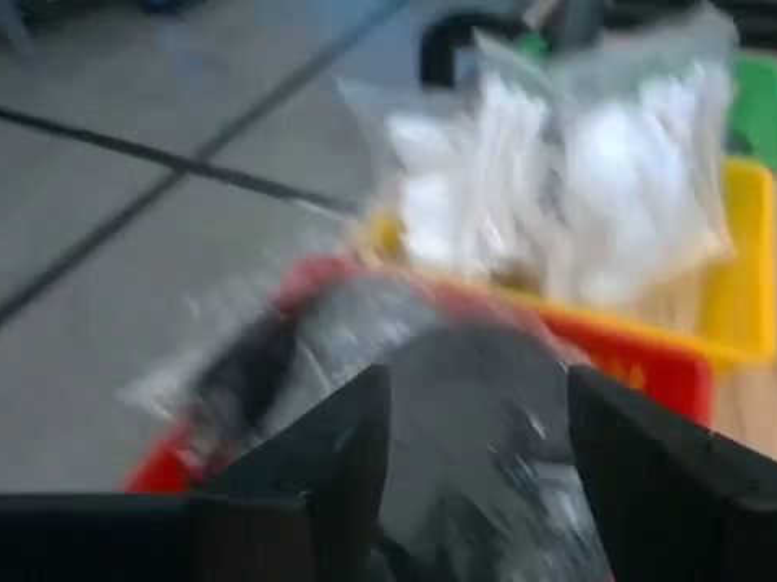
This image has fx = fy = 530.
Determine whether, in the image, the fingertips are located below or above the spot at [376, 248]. Below
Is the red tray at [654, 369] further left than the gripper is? No
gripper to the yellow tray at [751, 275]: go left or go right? right
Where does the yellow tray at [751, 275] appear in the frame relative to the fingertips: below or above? Above
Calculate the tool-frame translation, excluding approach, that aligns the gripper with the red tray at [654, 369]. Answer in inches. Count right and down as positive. (2.5, 1.1)
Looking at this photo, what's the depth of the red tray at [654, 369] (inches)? 6.9
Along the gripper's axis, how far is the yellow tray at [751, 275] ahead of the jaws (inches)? 3.6
